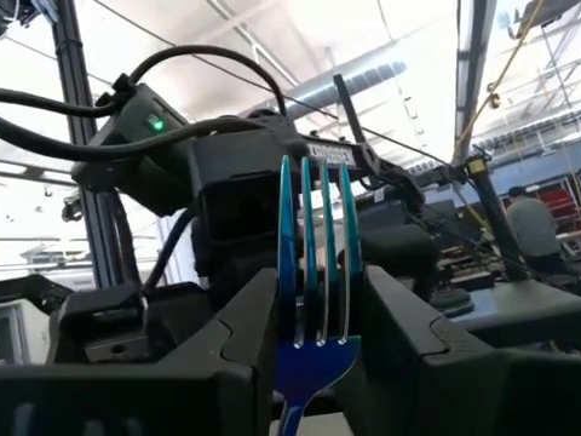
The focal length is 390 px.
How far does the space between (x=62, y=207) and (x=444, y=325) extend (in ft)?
17.256

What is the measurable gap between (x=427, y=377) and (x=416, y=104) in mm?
4624

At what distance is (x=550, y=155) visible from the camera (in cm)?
444.1

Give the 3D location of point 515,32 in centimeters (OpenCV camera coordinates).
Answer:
(205.5, -170.6, 370.2)

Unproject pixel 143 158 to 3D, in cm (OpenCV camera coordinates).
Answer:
(-8.5, -3.4, 22.1)

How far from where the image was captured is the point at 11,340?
3683 mm

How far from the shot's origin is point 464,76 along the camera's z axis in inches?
132.97

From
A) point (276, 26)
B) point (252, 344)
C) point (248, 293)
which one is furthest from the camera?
point (276, 26)

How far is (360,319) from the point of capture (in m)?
0.094

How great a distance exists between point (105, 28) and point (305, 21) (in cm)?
159.7

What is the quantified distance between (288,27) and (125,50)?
1.362 m

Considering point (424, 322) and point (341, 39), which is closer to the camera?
point (424, 322)

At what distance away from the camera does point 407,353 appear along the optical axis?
0.069m

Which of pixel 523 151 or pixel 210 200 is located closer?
pixel 210 200

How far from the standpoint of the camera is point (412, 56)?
362.2 cm

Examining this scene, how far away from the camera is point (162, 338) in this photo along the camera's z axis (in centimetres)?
17.5

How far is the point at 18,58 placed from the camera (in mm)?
2616

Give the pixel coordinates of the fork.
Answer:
[318,361]
